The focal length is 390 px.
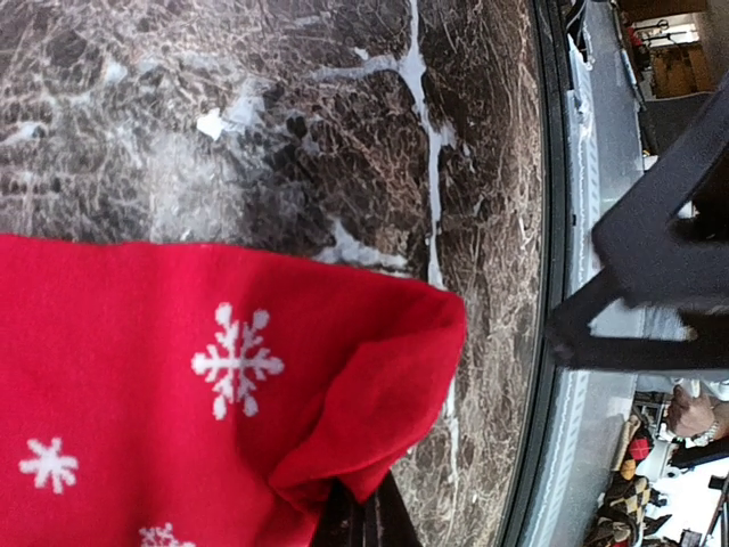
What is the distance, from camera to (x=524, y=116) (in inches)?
7.09

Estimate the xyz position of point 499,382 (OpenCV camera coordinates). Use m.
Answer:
(0.066, 0.049, 0.167)

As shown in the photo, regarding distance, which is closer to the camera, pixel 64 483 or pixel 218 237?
pixel 64 483

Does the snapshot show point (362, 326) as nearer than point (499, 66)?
Yes

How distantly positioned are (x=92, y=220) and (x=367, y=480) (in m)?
0.074

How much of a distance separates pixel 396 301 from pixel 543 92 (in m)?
0.201

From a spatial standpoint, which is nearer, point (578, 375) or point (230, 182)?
point (230, 182)

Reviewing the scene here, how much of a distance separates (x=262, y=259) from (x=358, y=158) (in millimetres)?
44

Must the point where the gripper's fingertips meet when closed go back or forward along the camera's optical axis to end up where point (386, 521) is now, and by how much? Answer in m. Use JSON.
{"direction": "back", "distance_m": 0.024}

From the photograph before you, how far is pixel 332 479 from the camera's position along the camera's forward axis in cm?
7.5

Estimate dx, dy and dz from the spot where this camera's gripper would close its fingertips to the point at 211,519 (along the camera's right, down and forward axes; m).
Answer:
(-0.033, -0.002, -0.024)

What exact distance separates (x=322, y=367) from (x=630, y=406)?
0.661 m

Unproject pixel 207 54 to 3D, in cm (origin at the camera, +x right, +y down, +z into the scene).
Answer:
(-3.3, -5.0, 7.4)

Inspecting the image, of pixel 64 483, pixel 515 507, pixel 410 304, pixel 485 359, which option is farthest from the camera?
pixel 515 507

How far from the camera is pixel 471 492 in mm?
159

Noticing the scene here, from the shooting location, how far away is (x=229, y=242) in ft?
0.267

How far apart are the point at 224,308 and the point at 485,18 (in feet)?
0.591

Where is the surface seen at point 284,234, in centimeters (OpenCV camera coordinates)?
(-1.7, -1.0, 9.0)

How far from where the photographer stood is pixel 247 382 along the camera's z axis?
0.249 ft

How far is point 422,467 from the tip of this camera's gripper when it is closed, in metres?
0.048

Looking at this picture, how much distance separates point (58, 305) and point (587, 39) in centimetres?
45.0

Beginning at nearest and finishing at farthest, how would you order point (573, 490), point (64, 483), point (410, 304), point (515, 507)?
point (64, 483)
point (410, 304)
point (515, 507)
point (573, 490)

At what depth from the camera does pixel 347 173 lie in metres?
0.102

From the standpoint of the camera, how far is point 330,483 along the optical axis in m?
0.076

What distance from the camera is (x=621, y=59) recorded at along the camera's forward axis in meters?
0.478

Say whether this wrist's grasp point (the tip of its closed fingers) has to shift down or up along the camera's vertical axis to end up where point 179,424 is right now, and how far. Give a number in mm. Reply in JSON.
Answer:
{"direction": "up", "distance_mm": 26}

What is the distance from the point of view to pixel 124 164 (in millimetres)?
65
